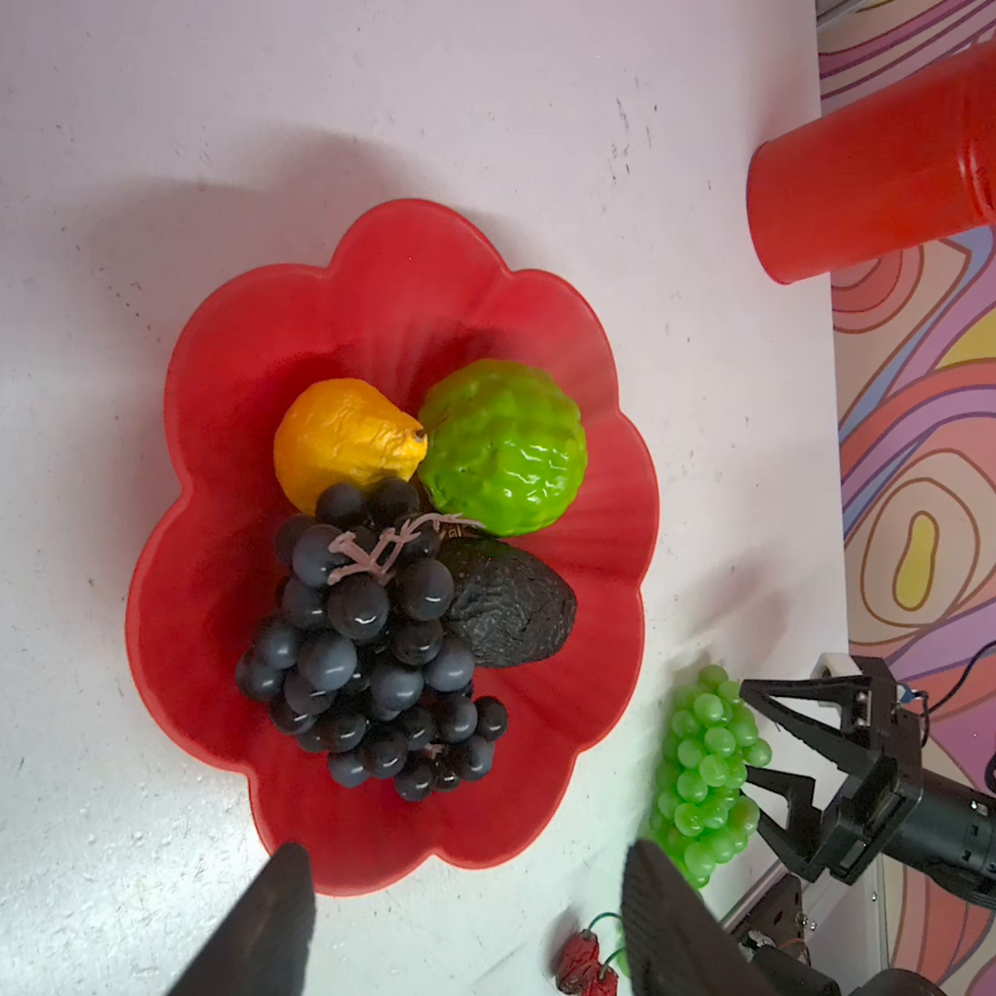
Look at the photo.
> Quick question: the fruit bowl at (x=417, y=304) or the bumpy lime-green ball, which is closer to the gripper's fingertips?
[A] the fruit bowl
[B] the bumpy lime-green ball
B
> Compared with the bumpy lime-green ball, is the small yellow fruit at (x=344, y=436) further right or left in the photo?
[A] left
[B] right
A
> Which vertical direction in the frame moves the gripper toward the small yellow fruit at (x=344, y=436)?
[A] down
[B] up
B
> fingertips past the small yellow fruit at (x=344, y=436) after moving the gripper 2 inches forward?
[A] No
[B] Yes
A
